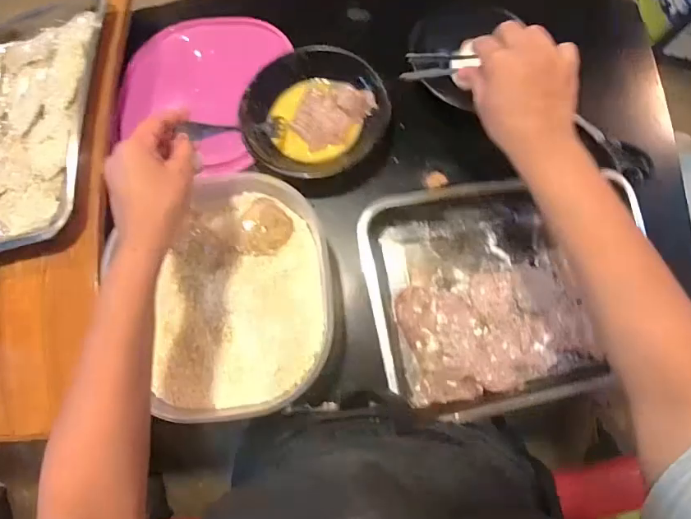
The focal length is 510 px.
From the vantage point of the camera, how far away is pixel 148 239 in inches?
13.30

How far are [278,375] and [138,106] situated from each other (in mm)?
386

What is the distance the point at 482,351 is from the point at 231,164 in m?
0.36

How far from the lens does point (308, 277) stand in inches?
20.34

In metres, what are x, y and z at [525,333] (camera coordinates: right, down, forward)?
(0.210, 0.084, 0.557)

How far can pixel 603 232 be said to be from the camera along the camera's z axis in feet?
1.04

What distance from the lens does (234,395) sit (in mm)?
496

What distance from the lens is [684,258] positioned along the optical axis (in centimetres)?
57.5

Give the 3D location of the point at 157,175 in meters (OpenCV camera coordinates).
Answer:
(-0.141, -0.066, 0.355)

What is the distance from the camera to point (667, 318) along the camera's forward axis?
0.28 meters

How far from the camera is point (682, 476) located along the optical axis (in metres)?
0.22

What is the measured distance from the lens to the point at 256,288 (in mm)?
522

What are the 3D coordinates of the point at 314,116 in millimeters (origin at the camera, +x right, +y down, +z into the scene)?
(-41, -168, 580)

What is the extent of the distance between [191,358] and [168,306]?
61 millimetres

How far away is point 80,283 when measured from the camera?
1.684ft
